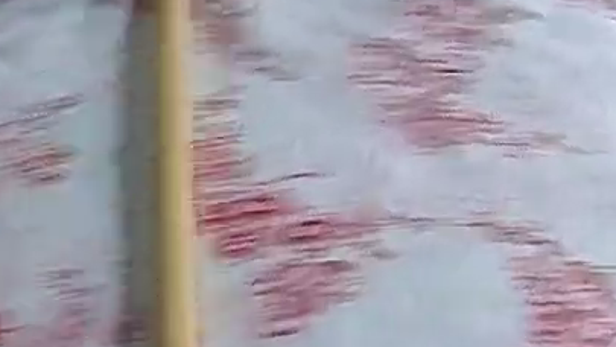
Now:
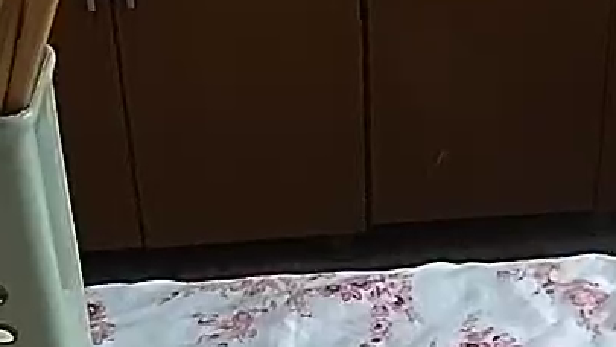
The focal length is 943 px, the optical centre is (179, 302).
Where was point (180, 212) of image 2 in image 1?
out of view
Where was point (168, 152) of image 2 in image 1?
out of view
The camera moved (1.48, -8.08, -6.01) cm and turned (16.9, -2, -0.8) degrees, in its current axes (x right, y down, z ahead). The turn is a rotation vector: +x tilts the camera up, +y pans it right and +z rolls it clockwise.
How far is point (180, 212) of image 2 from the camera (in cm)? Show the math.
In image 1: out of view, so can't triangulate
Estimated depth ≈ 154.2 cm
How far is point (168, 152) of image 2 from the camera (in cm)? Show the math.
In image 1: out of view, so can't triangulate
Estimated depth ≈ 148.3 cm
